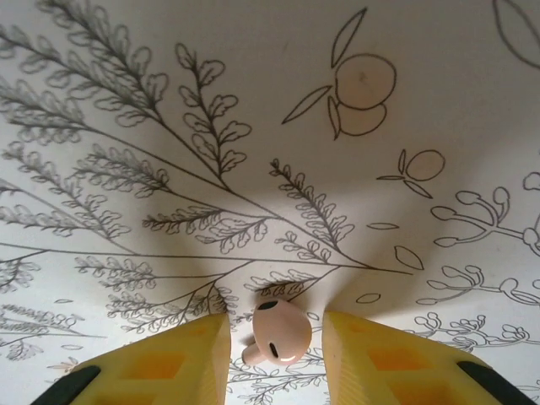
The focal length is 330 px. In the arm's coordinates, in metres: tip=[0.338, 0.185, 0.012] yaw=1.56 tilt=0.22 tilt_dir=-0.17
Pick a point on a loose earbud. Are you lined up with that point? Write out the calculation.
Loose earbud: pixel (280, 333)
Where the gripper would land: (276, 327)
Gap right in the image ~ 0.001 m
Gap up in the image ~ 0.011 m
Image right, in the arm's axes = (cos(yaw), sin(yaw)) = (cos(1.56), sin(1.56)) = (0.011, 1.000)
Image up, in the arm's axes = (-sin(yaw), cos(yaw)) = (-1.000, 0.011)
Move = gap right * image right + gap up * image up = 0.001 * (0.011, 1.000) + 0.011 * (-1.000, 0.011) = (-0.011, 0.001) m
New position = tip + move = (0.338, 0.185) + (-0.011, 0.001) = (0.327, 0.186) m
Distance to move = sqrt((-0.011)**2 + 0.001**2) = 0.011 m
Lined up (within 0.02 m)? 0.011 < 0.02, so yes
